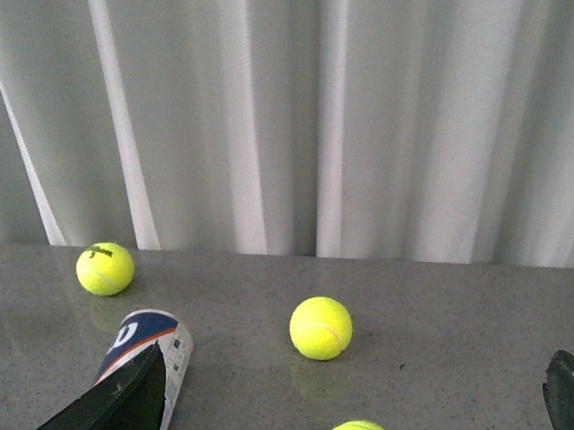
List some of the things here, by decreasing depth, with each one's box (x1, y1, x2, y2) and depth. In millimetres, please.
- yellow tennis ball: [75, 242, 135, 296], 528 mm
- yellow tennis ball: [289, 296, 352, 360], 427 mm

